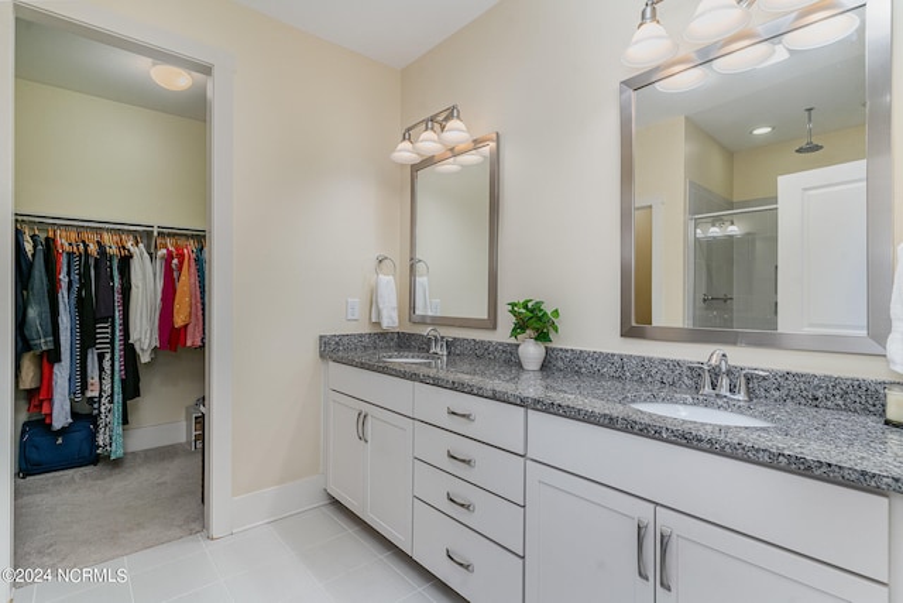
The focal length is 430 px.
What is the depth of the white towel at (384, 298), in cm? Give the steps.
Edges: (384, 274), (384, 329)
Physical span ~ 33.5 cm
Span in the image = 329 - 274 = 55 px
Depth = focal length * physical span / span in the image = 430 * 33.5 / 55 = 261.9 cm
